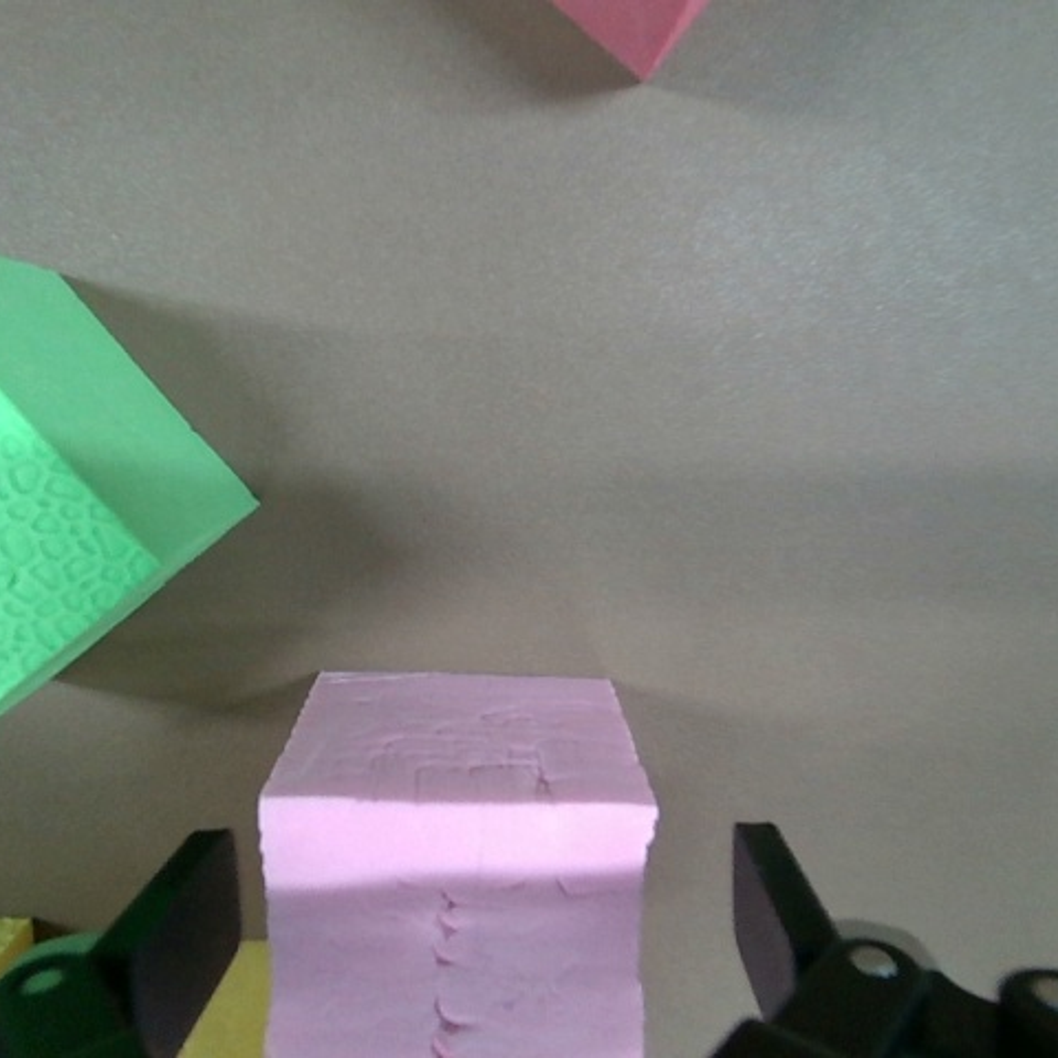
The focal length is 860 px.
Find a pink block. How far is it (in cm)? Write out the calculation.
Position in the image: (457, 825)
Edges: (265, 865), (642, 865)
Size in the image = 642 - 265 = 377 px
Real size ≈ 5.6 cm
Distance = focal length * real size / size in the image = 860 * 5.6 / 377 = 12.8 cm
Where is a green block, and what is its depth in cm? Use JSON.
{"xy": [20, 486], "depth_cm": 11.1}
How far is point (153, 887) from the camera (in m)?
0.127
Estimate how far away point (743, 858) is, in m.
0.140
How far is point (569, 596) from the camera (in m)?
0.183
